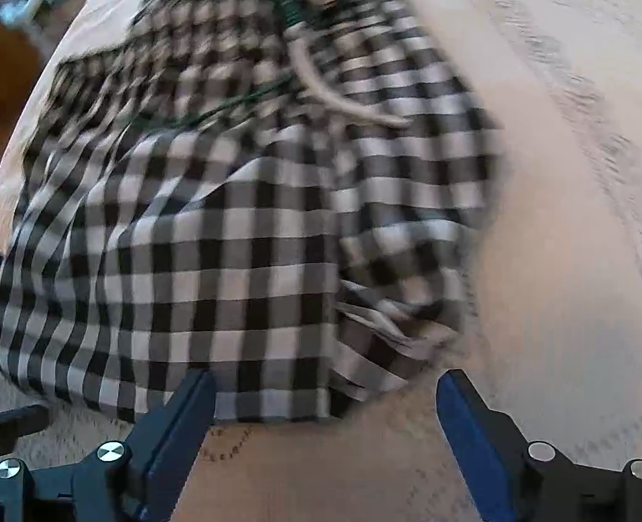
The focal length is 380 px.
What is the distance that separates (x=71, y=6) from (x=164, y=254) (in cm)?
348.6

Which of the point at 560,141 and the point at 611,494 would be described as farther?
the point at 560,141

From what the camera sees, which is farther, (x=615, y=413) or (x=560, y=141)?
(x=560, y=141)

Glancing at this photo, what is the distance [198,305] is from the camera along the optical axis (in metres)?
0.128

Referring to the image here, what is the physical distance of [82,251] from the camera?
14.4cm

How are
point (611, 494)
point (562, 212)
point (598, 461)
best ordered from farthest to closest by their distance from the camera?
point (562, 212) > point (598, 461) > point (611, 494)

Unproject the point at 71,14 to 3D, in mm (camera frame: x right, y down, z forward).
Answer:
(-1935, -1922, 2042)

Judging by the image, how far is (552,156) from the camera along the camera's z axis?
0.453ft

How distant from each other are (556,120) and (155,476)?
195 mm

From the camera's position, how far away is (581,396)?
0.337ft

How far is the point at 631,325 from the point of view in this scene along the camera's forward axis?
0.106 meters

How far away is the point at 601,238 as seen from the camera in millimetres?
120

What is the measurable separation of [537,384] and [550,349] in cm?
1.3

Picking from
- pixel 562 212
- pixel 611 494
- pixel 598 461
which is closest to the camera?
pixel 611 494

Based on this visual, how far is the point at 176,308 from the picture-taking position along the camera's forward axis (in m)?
0.128

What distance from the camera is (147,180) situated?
14.6 centimetres

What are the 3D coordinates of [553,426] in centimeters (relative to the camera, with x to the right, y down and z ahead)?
(7.6, 5.4, 10.1)

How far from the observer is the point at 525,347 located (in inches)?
4.48

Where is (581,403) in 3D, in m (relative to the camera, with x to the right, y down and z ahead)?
(0.088, 0.048, 0.102)

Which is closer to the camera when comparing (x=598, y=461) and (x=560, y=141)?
(x=598, y=461)

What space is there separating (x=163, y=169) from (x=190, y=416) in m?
0.103

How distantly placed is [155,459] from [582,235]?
6.09 inches

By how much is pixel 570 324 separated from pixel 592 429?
38 millimetres
